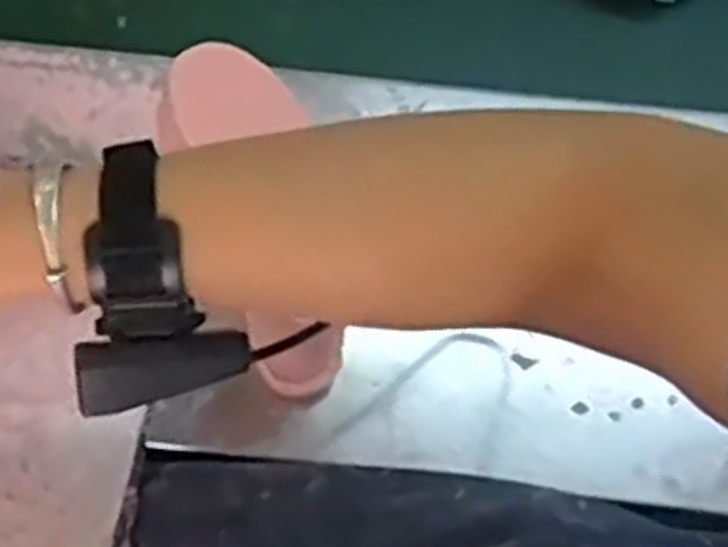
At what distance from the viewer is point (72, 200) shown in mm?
420

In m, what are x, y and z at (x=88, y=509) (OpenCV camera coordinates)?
(-0.146, 0.125, 0.589)

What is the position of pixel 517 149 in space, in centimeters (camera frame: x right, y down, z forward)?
(5.3, -4.5, 42.1)

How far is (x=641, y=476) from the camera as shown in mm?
663

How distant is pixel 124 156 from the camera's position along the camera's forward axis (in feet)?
1.452

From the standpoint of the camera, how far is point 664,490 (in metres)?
0.661

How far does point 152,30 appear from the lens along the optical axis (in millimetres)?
736

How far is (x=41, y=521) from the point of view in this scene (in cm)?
58.1

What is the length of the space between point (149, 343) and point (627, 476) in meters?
0.324

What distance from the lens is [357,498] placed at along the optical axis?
612mm

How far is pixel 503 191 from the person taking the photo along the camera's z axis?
1.366ft

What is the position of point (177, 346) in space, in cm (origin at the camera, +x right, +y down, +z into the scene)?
(-7.5, 2.9, 44.7)

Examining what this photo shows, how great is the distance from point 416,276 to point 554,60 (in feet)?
1.268

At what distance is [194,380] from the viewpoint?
17.75 inches
